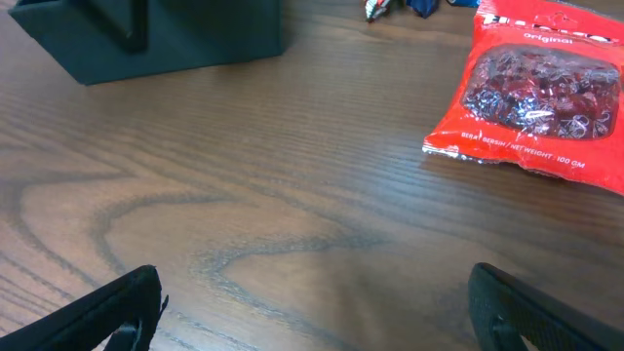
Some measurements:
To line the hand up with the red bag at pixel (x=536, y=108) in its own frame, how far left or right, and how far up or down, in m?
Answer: 0.131 m to the right, then 0.030 m up
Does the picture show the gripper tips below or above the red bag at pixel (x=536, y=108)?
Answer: below
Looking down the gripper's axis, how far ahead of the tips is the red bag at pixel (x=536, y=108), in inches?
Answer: 4.3 in
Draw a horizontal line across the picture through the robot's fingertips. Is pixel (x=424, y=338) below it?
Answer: yes
